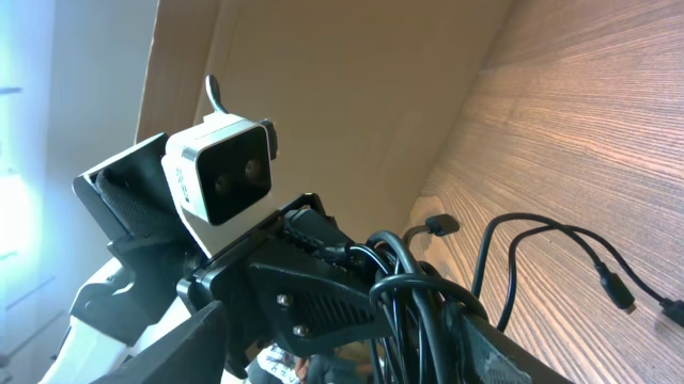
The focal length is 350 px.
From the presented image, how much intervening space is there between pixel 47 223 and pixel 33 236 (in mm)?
159

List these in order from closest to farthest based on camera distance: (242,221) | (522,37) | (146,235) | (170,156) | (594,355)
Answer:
(170,156), (242,221), (146,235), (594,355), (522,37)

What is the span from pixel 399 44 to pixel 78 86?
2203 millimetres

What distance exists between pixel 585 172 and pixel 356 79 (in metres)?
0.55

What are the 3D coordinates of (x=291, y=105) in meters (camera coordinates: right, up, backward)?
(-0.114, 0.207, -0.834)

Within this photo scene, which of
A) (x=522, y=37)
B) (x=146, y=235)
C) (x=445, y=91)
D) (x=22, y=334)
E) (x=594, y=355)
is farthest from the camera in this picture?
(x=22, y=334)

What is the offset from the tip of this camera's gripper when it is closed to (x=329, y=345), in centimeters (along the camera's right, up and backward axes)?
(-0.4, -3.8, -6.9)

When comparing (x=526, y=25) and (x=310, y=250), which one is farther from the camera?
(x=526, y=25)

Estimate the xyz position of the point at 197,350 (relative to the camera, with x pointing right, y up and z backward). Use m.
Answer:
(-0.030, -0.034, -0.074)

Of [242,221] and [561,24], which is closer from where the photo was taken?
[242,221]

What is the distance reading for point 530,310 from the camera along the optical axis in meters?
0.34

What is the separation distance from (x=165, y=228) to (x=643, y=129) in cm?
38.5

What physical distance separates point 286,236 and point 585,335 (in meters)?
0.26

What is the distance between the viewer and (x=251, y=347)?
7.11 inches

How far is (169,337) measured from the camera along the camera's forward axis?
2.74 inches

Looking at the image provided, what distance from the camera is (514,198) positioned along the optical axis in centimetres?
43.9

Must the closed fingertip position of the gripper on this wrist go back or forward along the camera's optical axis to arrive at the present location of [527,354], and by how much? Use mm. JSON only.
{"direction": "back", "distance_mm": 30}

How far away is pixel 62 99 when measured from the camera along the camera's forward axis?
212.7cm

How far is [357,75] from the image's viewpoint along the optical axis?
31.14 inches

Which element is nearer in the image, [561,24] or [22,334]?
[561,24]

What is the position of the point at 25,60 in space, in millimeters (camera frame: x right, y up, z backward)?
(-1899, 795, -2083)

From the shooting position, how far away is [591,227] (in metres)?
0.30

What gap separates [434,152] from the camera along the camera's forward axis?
819mm

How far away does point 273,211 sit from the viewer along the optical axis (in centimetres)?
20.1

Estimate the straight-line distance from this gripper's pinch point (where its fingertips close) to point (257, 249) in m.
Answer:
0.09

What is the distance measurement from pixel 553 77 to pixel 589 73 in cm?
7.2

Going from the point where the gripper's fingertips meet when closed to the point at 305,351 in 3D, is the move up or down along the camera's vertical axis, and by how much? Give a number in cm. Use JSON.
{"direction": "down", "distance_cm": 4.5}
